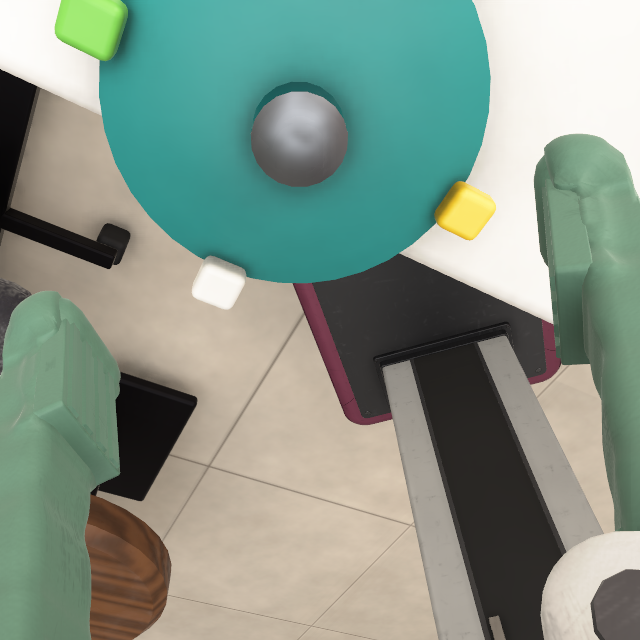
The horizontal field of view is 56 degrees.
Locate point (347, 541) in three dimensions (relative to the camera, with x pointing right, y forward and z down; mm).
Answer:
(78, 1693, 629)

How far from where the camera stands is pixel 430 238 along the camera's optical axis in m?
0.243

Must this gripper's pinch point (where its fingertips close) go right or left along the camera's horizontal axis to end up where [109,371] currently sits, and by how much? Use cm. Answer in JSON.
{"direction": "left", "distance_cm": 4.6}

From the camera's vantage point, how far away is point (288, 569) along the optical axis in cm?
176.1

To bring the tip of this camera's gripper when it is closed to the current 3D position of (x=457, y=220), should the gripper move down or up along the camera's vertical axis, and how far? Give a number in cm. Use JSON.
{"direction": "up", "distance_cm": 2.2}

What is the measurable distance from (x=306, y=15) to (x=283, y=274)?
0.282 feet

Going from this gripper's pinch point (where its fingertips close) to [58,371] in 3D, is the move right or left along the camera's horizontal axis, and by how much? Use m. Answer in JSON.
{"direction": "left", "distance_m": 0.046}

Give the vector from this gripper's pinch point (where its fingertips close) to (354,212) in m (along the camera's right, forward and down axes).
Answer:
(0.015, 0.063, -0.024)

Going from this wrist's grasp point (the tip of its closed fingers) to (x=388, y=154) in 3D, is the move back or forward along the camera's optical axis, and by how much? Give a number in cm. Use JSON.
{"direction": "forward", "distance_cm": 5.1}

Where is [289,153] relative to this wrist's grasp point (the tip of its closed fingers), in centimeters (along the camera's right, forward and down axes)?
(-0.6, 3.5, -3.6)

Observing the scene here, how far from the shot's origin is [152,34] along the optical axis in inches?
6.47

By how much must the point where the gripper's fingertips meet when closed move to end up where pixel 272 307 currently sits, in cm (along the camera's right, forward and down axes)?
(-9.3, 106.7, -1.4)

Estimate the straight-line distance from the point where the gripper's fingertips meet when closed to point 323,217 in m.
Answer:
0.067

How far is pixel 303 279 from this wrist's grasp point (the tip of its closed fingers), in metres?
0.084

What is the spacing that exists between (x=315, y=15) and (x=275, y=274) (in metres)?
0.087

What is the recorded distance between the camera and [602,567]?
0.183 feet

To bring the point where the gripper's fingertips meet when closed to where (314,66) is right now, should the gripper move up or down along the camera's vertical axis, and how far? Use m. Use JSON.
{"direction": "up", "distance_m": 0.061}

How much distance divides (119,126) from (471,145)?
11.0 centimetres

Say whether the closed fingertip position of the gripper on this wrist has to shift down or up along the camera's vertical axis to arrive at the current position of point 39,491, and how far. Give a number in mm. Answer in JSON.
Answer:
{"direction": "down", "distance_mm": 38}

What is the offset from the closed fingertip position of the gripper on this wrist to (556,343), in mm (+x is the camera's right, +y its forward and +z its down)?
(44, -31, 15)
